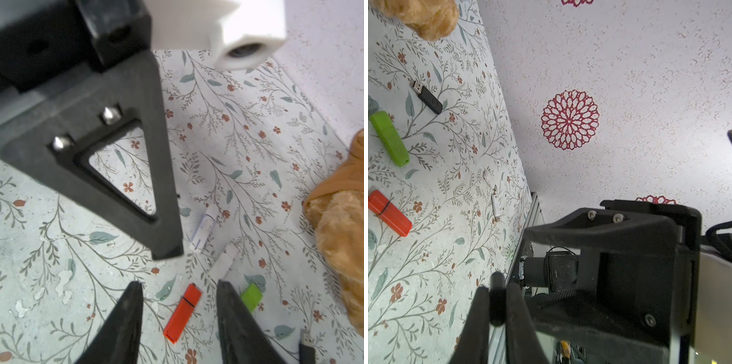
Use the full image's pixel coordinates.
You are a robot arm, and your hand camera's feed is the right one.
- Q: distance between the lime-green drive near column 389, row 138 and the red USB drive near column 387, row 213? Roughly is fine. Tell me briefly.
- About 7 cm.
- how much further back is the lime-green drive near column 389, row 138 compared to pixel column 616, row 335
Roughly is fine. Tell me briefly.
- About 5 cm.
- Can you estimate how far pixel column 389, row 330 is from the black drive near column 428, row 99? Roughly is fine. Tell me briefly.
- roughly 25 cm
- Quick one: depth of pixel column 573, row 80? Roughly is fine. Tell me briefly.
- The depth is 64 cm.
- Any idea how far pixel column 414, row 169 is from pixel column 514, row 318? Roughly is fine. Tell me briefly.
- Around 22 cm, point to point.
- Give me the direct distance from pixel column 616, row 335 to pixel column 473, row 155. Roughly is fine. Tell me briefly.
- It comes to 31 cm.
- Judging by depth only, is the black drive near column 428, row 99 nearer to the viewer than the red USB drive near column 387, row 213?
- Nope.
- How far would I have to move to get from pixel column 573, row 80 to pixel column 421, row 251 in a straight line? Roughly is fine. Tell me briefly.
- About 60 cm, straight-line.
